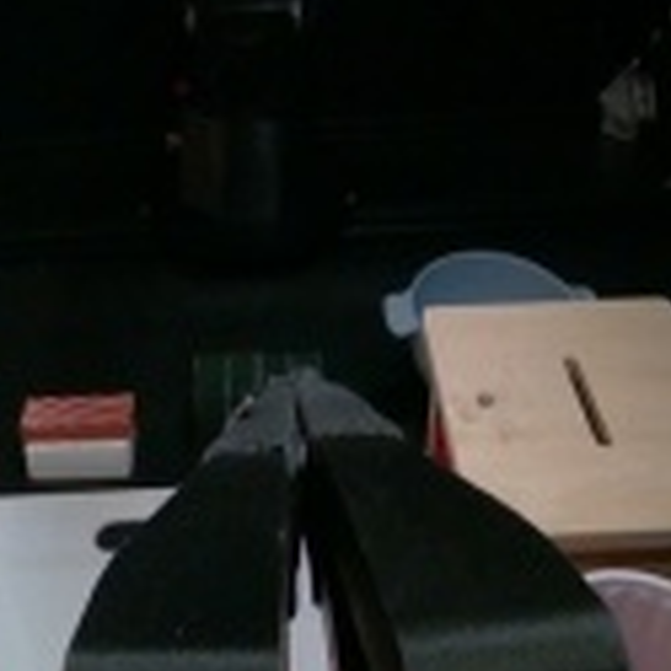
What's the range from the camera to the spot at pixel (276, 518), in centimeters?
9.5 centimeters from the camera.
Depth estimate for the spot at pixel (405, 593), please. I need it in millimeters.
82 millimeters or so.
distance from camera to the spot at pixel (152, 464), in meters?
It's roughly 0.546 meters from the lens.
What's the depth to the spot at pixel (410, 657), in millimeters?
The depth is 76 millimeters.
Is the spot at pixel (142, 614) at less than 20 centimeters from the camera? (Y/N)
Y
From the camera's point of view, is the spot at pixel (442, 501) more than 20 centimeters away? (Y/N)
N
